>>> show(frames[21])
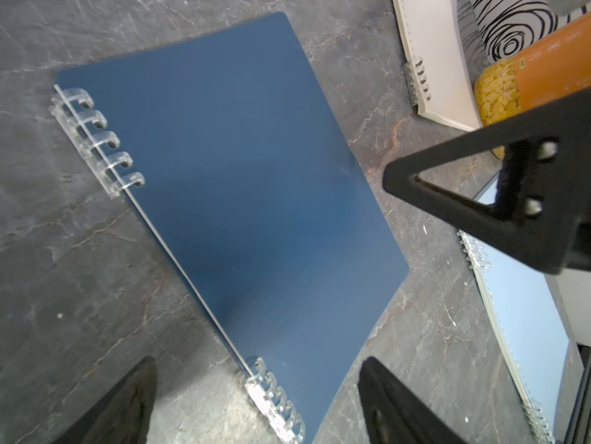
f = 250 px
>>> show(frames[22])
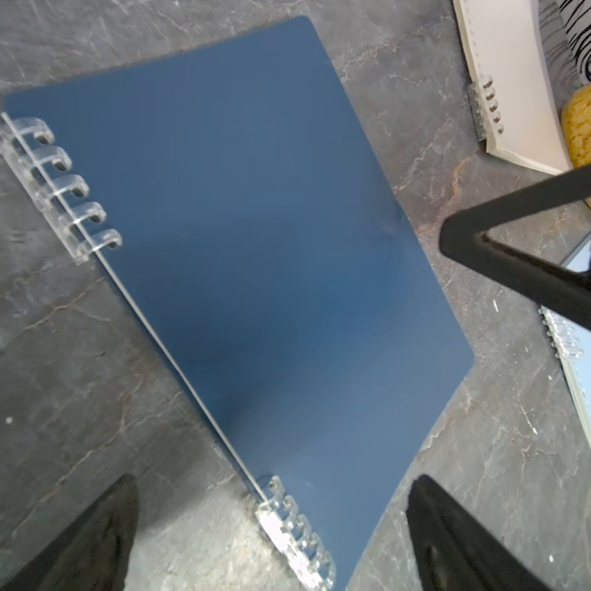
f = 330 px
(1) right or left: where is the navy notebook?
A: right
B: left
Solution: B: left
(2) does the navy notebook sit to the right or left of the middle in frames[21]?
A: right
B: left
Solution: B: left
